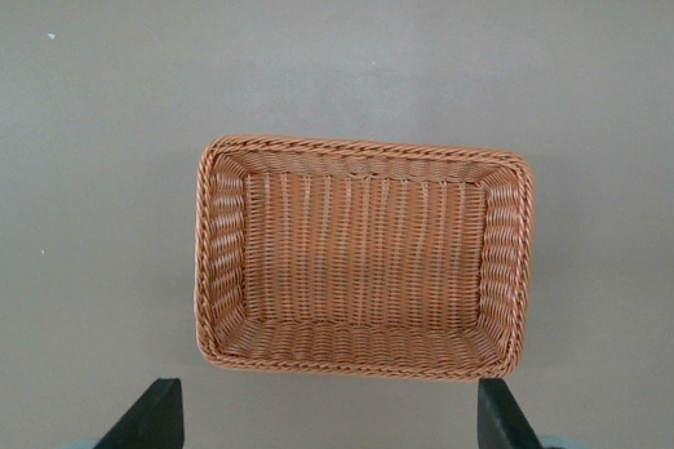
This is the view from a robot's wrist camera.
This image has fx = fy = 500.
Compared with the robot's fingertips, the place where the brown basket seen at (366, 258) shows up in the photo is higher.
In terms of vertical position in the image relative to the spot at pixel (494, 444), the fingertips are further up.
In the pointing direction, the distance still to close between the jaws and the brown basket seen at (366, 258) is 40.2 cm.
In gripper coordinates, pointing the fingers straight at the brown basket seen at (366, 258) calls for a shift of 1.3 cm to the right and 3.9 cm down.
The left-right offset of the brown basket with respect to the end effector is 1.3 cm to the right.
